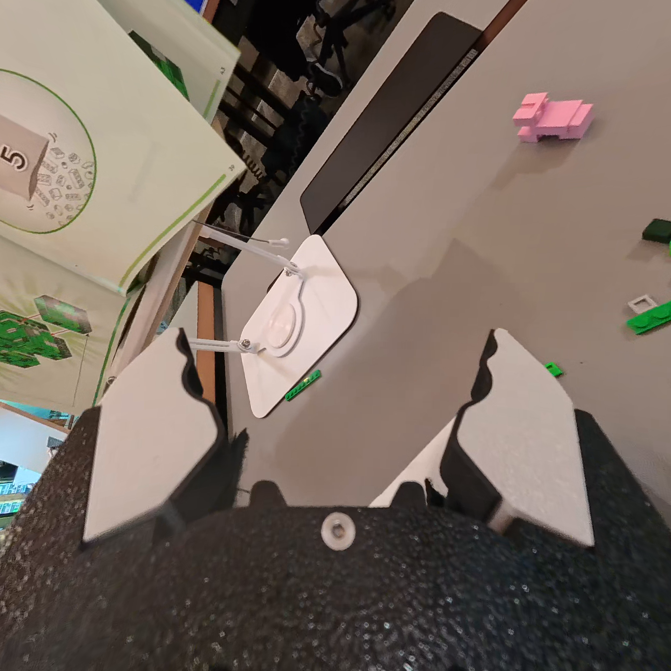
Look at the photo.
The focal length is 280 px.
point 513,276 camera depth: 19.3 centimetres
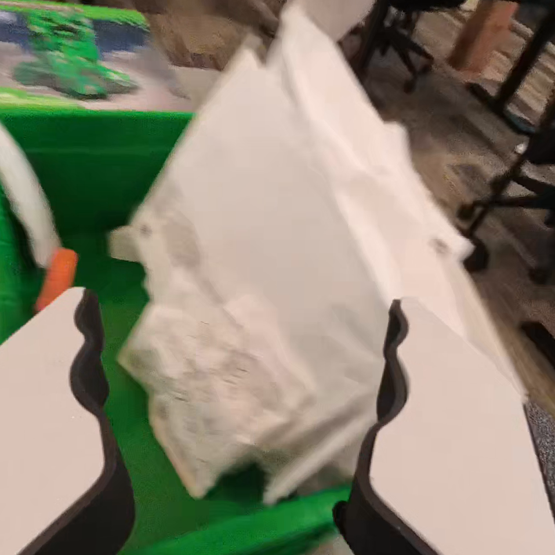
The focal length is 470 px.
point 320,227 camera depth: 22.4 centimetres
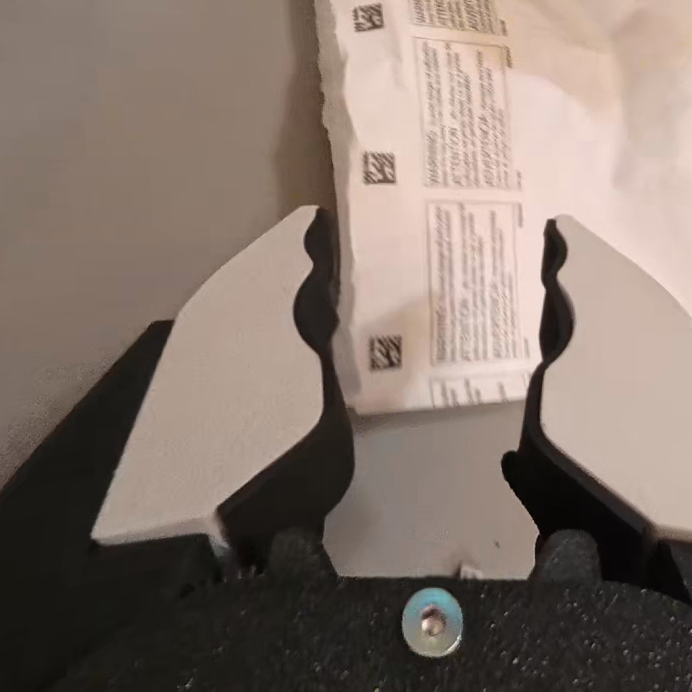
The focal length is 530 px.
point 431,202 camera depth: 16.4 centimetres
